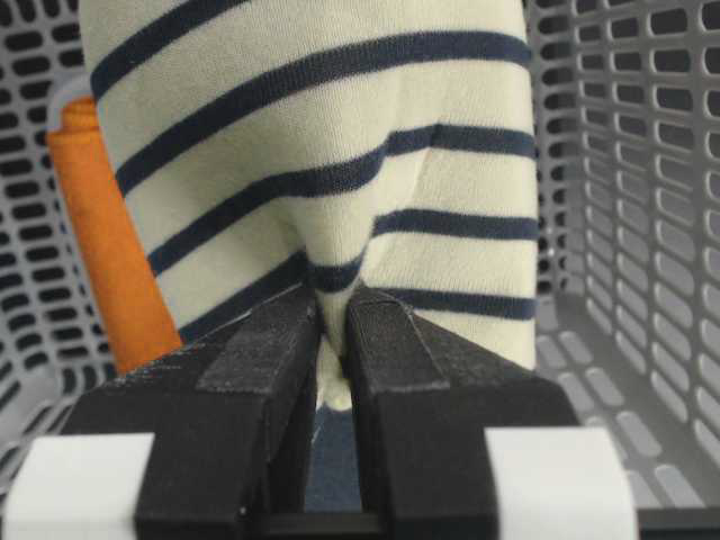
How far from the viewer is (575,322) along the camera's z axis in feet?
1.29

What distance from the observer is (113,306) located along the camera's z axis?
0.34 m

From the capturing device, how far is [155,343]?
13.37 inches

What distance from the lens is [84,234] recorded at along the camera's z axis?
326mm

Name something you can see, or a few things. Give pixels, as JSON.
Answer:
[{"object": "slipper", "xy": [327, 158]}]

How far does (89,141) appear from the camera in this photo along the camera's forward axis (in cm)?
30.8

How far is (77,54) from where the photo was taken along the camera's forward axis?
356 mm
